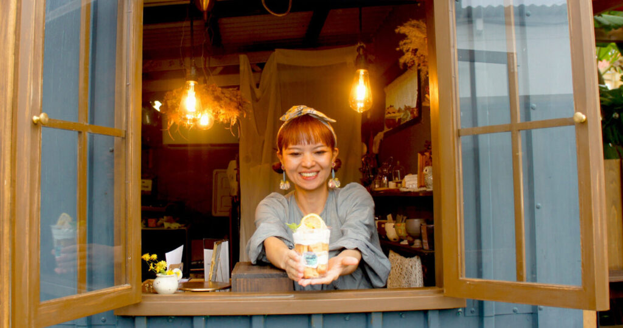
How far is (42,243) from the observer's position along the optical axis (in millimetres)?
1758

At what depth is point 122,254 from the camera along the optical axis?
2.11m

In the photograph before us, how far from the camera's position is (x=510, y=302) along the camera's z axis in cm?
201

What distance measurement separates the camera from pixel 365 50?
4617 millimetres

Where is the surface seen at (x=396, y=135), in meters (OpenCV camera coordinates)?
(0.95, -0.32, 5.16)

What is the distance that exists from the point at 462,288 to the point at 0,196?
1952 mm

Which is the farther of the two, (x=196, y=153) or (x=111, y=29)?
(x=196, y=153)

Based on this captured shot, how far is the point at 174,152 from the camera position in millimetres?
9609

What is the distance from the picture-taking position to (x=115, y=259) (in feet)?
6.85

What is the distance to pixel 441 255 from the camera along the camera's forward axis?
231 centimetres

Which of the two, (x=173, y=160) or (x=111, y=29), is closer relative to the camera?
(x=111, y=29)

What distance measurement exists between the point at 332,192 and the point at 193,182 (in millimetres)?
7032

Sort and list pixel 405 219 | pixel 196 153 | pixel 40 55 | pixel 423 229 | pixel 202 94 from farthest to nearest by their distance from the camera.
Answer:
pixel 196 153 > pixel 202 94 > pixel 405 219 > pixel 423 229 > pixel 40 55

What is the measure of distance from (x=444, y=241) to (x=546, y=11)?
3.76ft

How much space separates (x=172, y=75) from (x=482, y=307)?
611 centimetres

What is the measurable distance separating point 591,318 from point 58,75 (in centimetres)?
277

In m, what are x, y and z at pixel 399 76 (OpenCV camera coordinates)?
(0.96, -0.95, 5.04)

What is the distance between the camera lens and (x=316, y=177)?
111 inches

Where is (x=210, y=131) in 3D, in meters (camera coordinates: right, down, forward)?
(-2.02, -0.65, 9.28)

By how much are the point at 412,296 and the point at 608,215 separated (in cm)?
241

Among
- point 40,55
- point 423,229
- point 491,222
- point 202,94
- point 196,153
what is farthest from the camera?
point 196,153

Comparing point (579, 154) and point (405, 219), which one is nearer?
point (579, 154)

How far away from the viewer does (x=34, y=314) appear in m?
1.69
